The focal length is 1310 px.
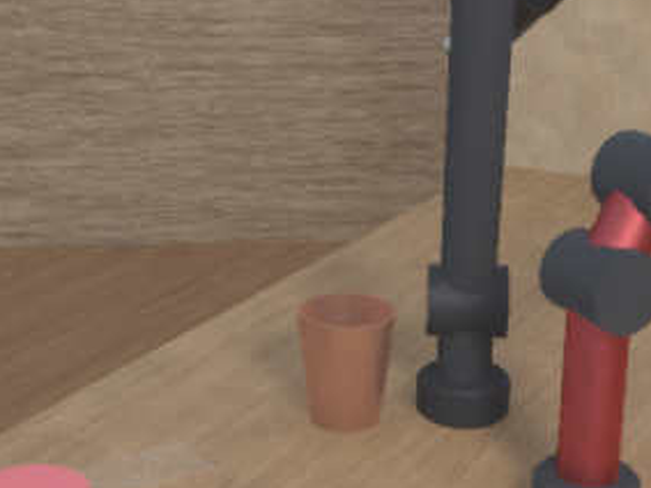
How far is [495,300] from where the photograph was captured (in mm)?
1061

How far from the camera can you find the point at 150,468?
38.41 inches

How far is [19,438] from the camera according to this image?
1069 mm

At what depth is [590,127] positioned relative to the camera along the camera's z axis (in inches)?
73.59

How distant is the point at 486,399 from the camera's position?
3.540 ft

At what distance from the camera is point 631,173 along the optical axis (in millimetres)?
870

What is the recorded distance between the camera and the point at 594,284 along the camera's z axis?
33.78 inches
